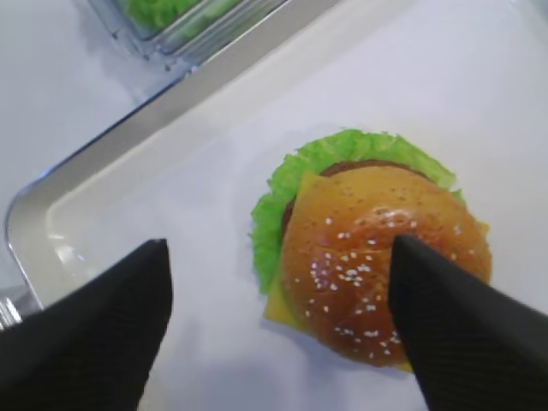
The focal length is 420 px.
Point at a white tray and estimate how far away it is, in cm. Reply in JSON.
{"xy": [448, 74], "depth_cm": 24.1}
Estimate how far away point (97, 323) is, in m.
0.078
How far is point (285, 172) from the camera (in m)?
0.235
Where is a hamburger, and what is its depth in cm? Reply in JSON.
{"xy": [353, 190], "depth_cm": 18.2}
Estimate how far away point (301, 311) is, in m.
0.195
